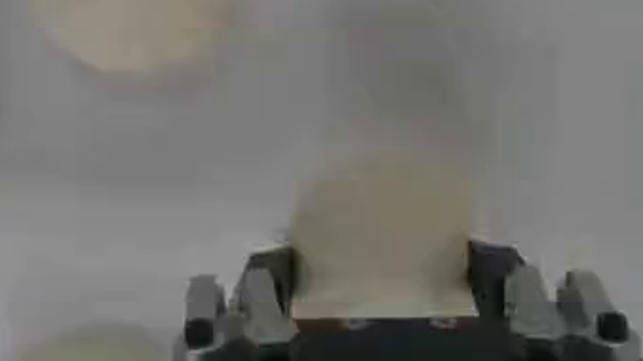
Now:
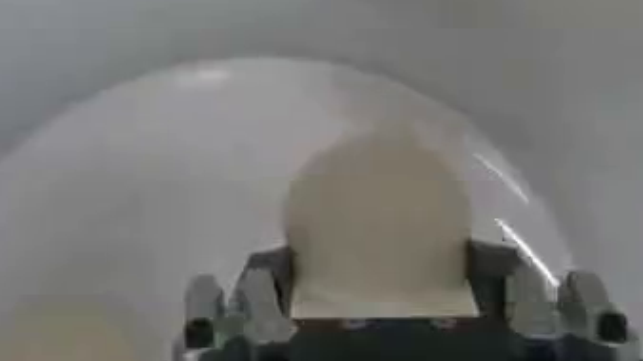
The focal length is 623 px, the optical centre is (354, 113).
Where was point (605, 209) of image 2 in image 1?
[493, 1]
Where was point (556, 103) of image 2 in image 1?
out of view
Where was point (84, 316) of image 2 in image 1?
out of view
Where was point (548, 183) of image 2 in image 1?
out of view
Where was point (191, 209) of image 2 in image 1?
out of view
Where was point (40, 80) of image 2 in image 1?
out of view
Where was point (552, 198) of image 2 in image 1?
out of view
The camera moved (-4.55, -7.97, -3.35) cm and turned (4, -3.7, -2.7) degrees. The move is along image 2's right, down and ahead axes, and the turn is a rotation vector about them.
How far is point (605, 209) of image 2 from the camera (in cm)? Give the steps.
Match in image 1: (493, 1)
Lens distortion: small
Corrected for the turn = (493, 1) rotated by (-4, 3.7, 2.7) degrees = (539, 52)
Shift in y = 52 - 209 = -157 px
Pixels from centre = 52 - 113 = -61 px
Depth = (focal length * move down - pixels from centre * move ahead) / shift = (623 * (-7.97) - (-61) * (-3.35)) / (-157) = (-4965.31 - 204.35) / (-157) = -5169.66 / (-157) = 32.9 cm
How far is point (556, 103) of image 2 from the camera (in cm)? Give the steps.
Match in image 1: out of view, so can't triangulate
Estimated depth: about 32.4 cm
